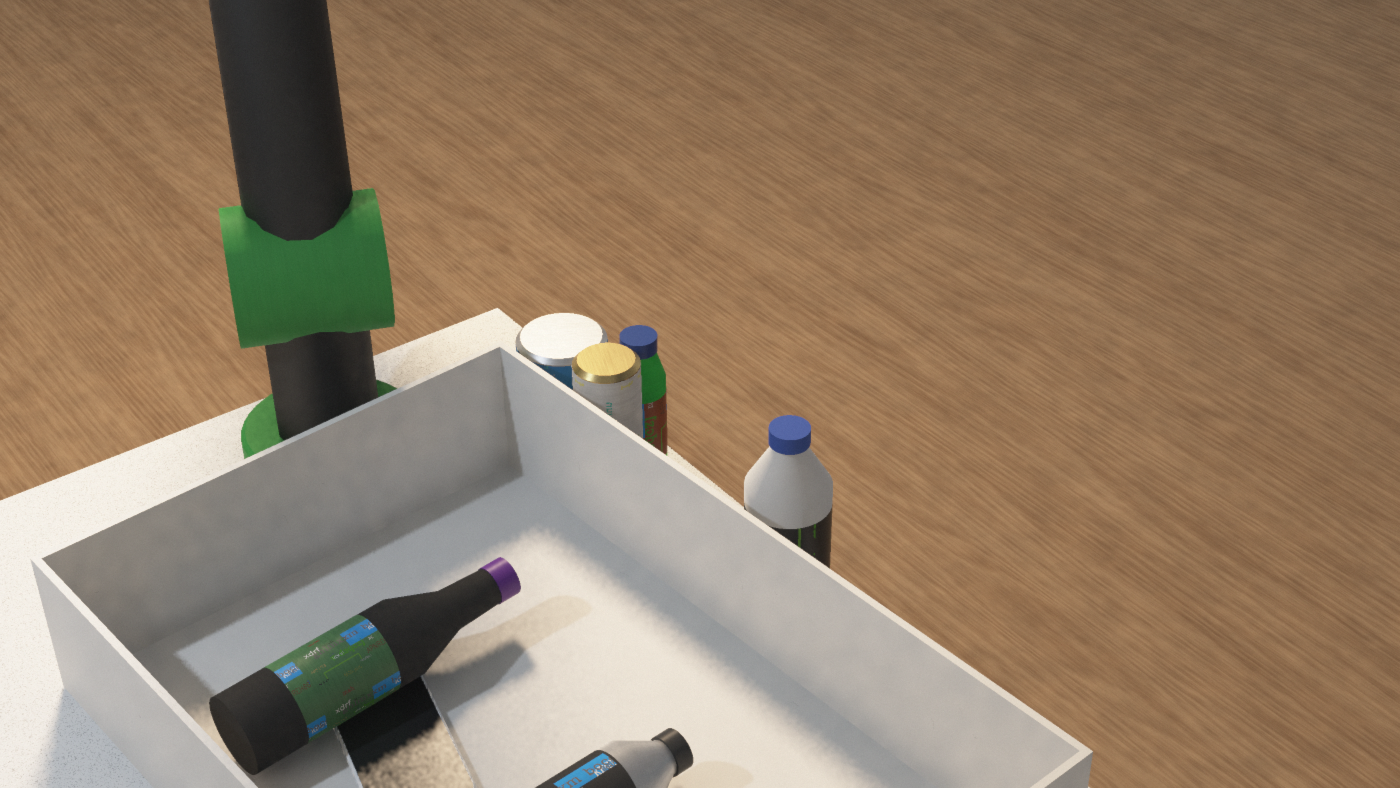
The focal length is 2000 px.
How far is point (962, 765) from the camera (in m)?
1.311
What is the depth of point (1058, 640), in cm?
277.6
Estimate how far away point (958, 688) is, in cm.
128.1
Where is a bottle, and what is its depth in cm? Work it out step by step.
Position in the image: (350, 667)
Endpoints: (348, 620), (391, 693)
Span in the image = sqrt((391 - 348)^2 + (693 - 620)^2) = 85 px
True span ≈ 5.9 cm
Depth = focal length * true span / span in the image = 2000 * 5.9 / 85 = 138.8 cm
